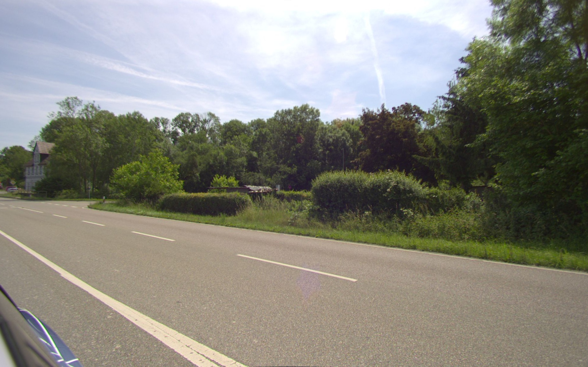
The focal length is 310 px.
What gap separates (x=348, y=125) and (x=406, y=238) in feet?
180

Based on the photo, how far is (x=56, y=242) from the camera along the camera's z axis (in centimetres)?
890

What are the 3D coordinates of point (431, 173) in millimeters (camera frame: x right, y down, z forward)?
(16011, -1026, 34362)

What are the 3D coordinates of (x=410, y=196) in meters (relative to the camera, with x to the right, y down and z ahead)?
(4.45, 0.51, 11.22)

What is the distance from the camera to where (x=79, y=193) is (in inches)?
2212

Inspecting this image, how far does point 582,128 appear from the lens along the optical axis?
798 centimetres

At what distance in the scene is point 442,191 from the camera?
10889 mm

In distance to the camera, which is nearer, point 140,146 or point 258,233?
point 258,233

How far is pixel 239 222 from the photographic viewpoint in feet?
49.5

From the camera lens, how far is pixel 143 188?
90.2 ft

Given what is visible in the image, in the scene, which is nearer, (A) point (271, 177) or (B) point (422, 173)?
(B) point (422, 173)

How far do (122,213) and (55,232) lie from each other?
11075 mm

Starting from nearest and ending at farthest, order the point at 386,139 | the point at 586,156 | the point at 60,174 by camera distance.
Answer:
1. the point at 586,156
2. the point at 386,139
3. the point at 60,174

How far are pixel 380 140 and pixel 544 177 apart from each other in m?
27.4

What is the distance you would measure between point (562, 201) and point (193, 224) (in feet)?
45.5

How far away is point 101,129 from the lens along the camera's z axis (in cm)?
4935

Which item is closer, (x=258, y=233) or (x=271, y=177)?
(x=258, y=233)

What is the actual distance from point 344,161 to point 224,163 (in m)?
23.4

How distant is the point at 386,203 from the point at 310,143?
49413mm

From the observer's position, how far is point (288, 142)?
61.4 metres

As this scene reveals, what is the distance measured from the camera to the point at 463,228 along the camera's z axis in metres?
9.07

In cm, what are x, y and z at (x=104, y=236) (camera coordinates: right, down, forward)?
(-594, 169, 980)

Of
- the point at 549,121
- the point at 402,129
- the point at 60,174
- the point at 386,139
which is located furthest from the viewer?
the point at 60,174
